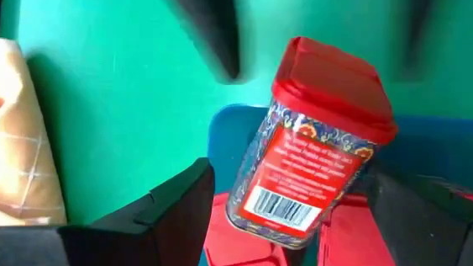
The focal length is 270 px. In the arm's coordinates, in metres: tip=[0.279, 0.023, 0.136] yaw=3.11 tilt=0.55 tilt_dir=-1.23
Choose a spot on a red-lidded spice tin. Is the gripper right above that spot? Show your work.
Red-lidded spice tin: pixel (314, 146)
Where the gripper would land: (288, 172)
Offset right in the picture ≈ 0.011 m
Offset up in the picture ≈ 0.009 m
Picture right, in the arm's axes = (cos(yaw), sin(yaw)) = (cos(3.11), sin(3.11)) = (-1.000, 0.032)
Picture up, in the arm's axes = (-sin(yaw), cos(yaw)) = (-0.032, -1.000)
Move = offset right × picture right + offset up × picture up = 0.011 × (-1.000, 0.032) + 0.009 × (-0.032, -1.000) = (-0.011, -0.009) m
New position = tip + move = (0.279, 0.023) + (-0.011, -0.009) = (0.268, 0.014) m
Distance to move = √((-0.011)² + (-0.009)²) = 0.014 m
Lined up (within 0.02 m)? 0.014 < 0.02, so yes
